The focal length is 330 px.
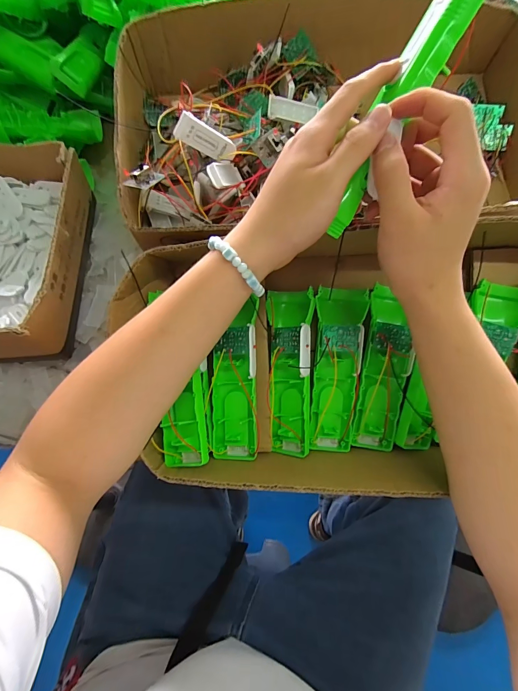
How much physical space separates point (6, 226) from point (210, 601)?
49.5 cm

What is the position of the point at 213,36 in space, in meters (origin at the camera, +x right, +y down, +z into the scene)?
(-0.049, -0.338, 0.363)

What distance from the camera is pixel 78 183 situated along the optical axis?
34.7 cm

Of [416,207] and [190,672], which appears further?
[190,672]

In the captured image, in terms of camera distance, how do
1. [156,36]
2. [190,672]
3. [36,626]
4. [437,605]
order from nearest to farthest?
1. [36,626]
2. [190,672]
3. [156,36]
4. [437,605]

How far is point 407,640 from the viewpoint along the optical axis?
422 mm

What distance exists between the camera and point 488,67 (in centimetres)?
38.9

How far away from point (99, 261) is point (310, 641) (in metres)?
0.531

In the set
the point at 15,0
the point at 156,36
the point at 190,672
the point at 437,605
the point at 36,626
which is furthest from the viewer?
the point at 437,605

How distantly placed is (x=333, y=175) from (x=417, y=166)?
0.079 metres

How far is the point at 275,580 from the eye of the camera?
1.521ft

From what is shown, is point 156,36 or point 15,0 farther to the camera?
point 15,0

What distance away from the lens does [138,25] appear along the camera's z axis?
33.2cm

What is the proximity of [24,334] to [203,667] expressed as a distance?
1.054ft

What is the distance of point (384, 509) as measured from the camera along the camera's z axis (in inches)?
20.69

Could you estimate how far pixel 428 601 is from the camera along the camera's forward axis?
0.453m

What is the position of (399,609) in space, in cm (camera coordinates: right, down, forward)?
(18.1, 33.9, 42.8)

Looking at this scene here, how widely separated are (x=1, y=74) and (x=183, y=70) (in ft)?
0.754

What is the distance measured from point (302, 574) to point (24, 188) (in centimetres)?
59.4

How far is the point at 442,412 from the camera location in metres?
0.248

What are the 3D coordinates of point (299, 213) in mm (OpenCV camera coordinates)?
(26, -86, 217)

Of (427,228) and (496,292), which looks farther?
(496,292)

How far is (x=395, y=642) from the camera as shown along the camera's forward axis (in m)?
0.414
